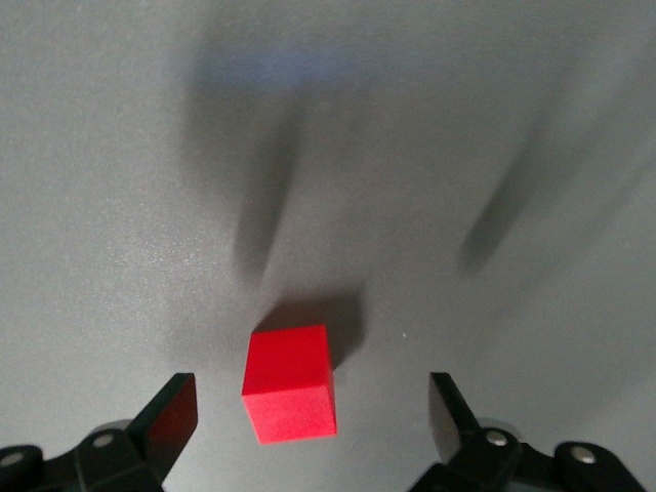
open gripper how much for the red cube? 1.4 inches
